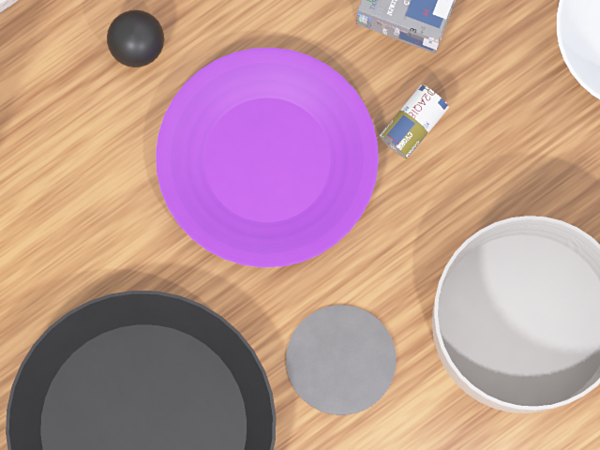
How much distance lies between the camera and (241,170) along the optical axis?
7.878 feet

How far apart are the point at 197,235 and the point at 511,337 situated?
299 mm

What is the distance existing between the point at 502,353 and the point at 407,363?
8.7 cm

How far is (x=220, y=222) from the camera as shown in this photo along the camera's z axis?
7.838ft

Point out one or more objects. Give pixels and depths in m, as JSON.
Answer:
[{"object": "battery", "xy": [413, 121], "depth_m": 2.377}, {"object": "ball", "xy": [135, 38], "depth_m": 2.368}]

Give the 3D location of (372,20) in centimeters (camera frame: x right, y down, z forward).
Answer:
(6.6, -18.5, 237.7)

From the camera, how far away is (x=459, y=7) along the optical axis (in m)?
2.424

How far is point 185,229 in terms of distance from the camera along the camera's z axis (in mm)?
2377

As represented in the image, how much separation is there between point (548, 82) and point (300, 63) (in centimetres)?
22.9

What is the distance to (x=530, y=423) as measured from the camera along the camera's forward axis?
2.375 m

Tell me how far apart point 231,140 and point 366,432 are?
294mm

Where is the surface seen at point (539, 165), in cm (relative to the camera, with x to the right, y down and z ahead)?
(21.9, -5.4, 240.5)

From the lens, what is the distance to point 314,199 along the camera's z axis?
2398mm

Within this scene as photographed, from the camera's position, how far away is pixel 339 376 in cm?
237.7

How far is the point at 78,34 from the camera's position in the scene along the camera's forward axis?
2.422 m
